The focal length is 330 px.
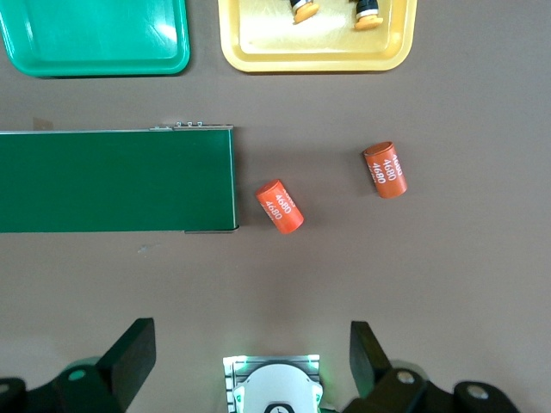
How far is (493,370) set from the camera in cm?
70.8

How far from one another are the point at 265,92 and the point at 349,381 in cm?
61.5

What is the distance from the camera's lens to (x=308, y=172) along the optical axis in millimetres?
552

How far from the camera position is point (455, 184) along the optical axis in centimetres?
56.2

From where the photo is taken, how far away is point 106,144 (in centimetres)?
46.1

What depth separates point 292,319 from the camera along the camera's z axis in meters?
0.655

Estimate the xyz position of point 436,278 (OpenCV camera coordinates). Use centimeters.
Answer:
(29.9, 13.3, 62.5)

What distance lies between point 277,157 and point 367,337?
1.428 ft

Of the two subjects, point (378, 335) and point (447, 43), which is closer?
point (447, 43)

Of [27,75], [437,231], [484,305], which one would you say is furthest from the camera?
[484,305]

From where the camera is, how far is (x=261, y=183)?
0.558 meters

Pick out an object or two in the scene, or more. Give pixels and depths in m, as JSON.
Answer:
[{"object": "yellow tray", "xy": [258, 52], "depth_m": 0.484}]

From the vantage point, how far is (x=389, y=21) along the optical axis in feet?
1.546

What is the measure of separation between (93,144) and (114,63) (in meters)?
0.126

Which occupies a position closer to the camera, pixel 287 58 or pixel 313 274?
pixel 287 58

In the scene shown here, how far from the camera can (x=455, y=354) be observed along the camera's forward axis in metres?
0.692

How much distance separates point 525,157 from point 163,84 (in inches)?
23.38

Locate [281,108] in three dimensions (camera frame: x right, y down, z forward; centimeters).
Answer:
(0.6, -15.3, 51.5)
